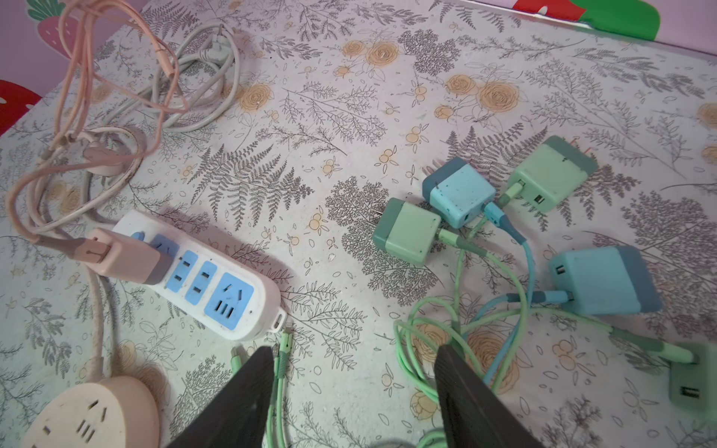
### Camera distance of the pink plug at pixel x=124, y=260? (Unit: centimetres) Digits only.
19.2

### Out of the charger at pixel x=459, y=194 and the surface at x=652, y=47, which one is the farther away?
surface at x=652, y=47

### Please tell me whether the surface at x=109, y=26 or the surface at x=81, y=346 is farther from the camera.
surface at x=109, y=26

### distance camera the surface at x=429, y=209
(Unit: centimetres) Digits only.
23.4

### Would you say the surface at x=643, y=89 is behind the surface at x=143, y=146, depth-wise, from the camera's view?
No

### Find the depth of the surface at x=67, y=334. (Unit: centimetres) Digits only.
25.6

